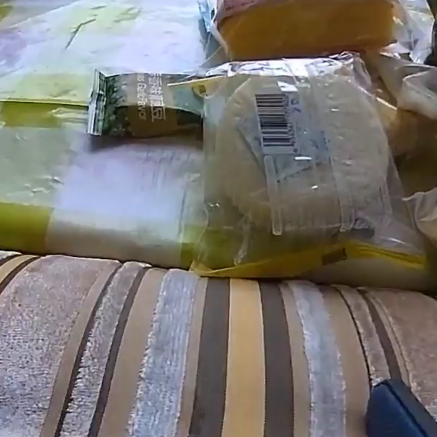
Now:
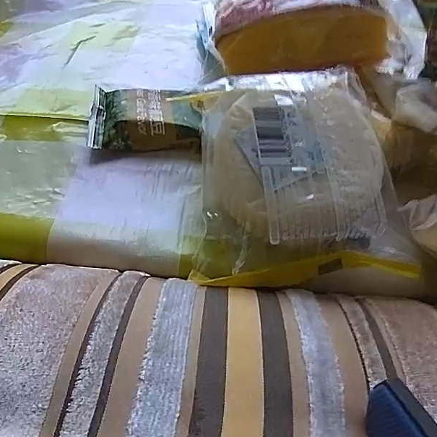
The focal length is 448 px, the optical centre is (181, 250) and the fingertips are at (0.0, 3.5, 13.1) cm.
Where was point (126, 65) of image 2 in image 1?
[126, 48]
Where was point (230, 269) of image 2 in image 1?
[231, 260]
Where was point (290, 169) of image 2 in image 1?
[293, 159]
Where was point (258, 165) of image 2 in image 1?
[261, 154]
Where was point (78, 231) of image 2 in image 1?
[77, 221]
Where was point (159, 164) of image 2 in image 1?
[160, 150]
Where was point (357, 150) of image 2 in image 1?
[362, 139]
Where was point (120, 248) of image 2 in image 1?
[120, 238]
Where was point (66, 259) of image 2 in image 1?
[64, 250]
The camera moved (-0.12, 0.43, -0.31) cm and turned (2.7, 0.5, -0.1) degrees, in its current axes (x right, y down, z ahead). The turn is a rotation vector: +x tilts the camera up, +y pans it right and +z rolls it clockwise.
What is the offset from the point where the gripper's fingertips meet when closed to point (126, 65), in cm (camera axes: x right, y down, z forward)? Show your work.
In image 1: (126, 48)
Lens distortion: too large to triangulate
Estimated depth ≈ 28.5 cm
Right of the camera ≈ -3.8 cm
Down from the camera ≈ -12.6 cm
Offset = (right, down, depth) - fingertips = (-3.8, -12.6, 28.5) - (0.0, 3.5, 13.1) = (-3.8, -16.1, 15.4) cm
Is that point where the fingertips would close? no
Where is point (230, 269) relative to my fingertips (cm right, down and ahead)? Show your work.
In image 1: (231, 260)
Lens distortion: small
Without the rotation = (231, 260) rotated by (-2.7, -0.5, 0.1) degrees = (227, 281)
Shift in y = 281 - 269 = 12 px
Pixels from centre = 281 - 250 = 31 px
Depth = (focal length · move down - pixels from centre · move ahead) / shift = (448 · 0.43 - 31 · (-0.31)) / 12 = (192.64 - (-9.61)) / 12 = 202.25 / 12 = 16.9 cm
Right of the camera = (x - centre x) · depth / focal length = (230 - 181) · 16.9 / 448 = 1.8 cm
Down from the camera = (y - centre y) · depth / focal length = (269 - 250) · 16.9 / 448 = 0.7 cm
Offset = (right, down, depth) - fingertips = (1.8, 0.7, 16.9) - (0.0, 3.5, 13.1) = (1.8, -2.8, 3.8) cm
Is that point where the fingertips would close? no
